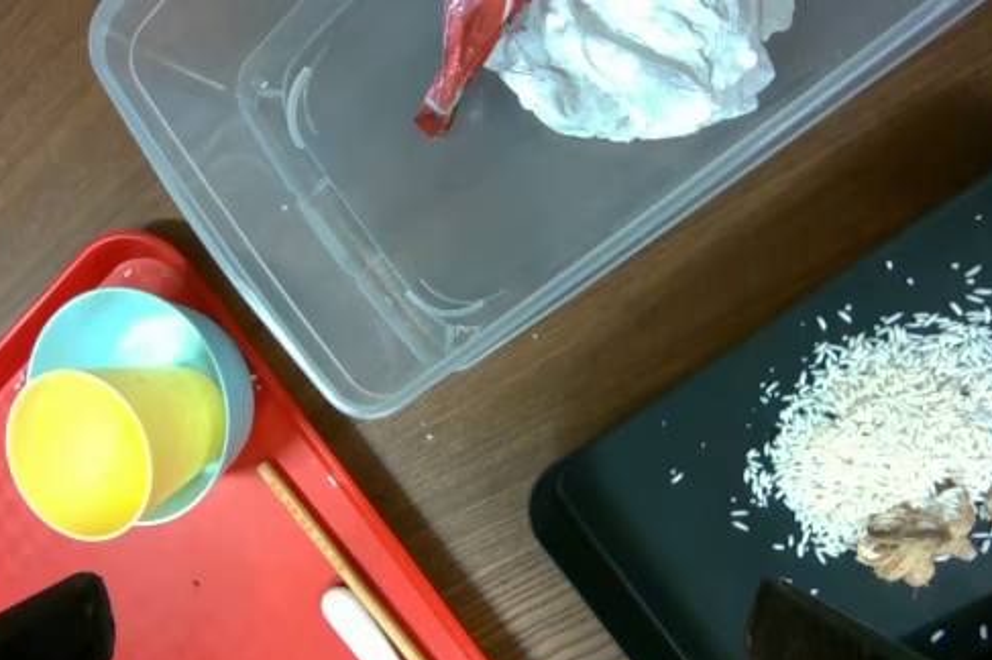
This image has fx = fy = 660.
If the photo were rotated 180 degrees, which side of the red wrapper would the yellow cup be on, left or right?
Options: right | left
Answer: right
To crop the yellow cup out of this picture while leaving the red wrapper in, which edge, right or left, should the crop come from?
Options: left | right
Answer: left
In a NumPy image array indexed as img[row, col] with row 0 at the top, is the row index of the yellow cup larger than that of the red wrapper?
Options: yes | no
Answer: yes
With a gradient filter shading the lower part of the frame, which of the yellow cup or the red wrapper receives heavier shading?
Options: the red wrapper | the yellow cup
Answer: the yellow cup
